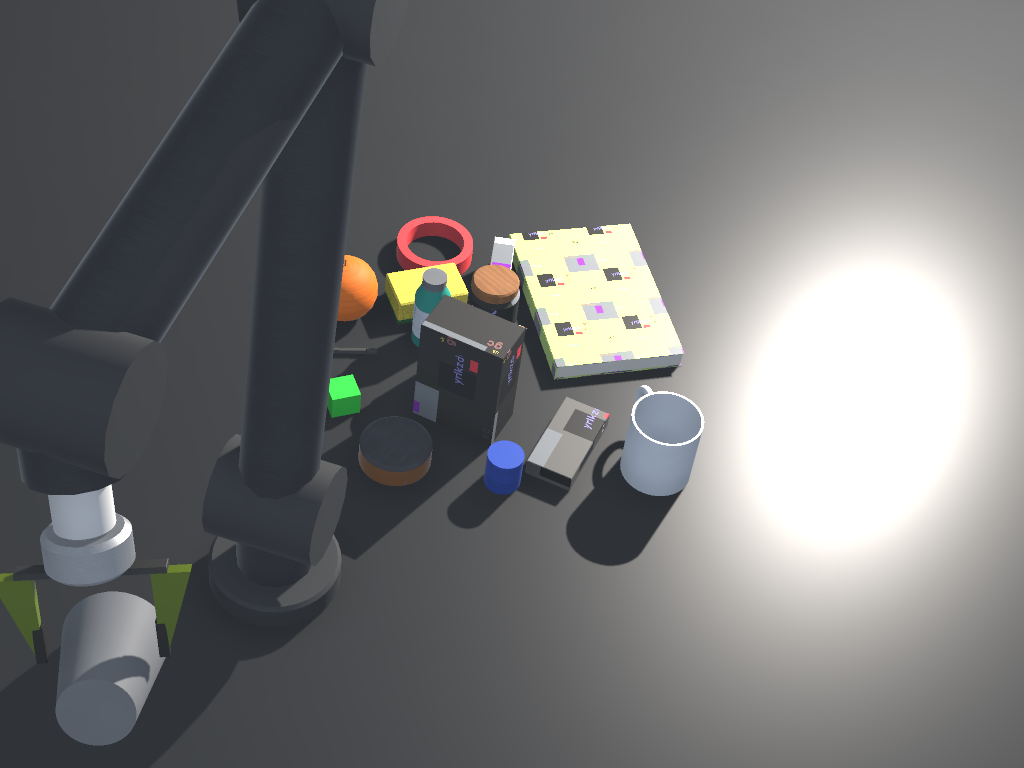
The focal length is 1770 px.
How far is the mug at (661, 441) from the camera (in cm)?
207.6
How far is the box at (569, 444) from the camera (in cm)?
215.2
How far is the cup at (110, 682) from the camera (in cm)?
150.4
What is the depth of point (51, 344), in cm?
130.5
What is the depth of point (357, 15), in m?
1.460
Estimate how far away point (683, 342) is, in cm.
227.0
